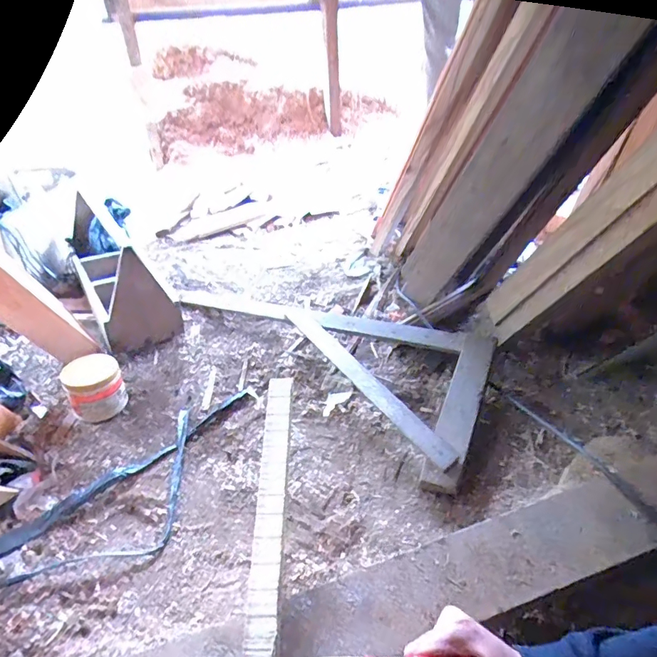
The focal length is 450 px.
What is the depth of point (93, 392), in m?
0.82
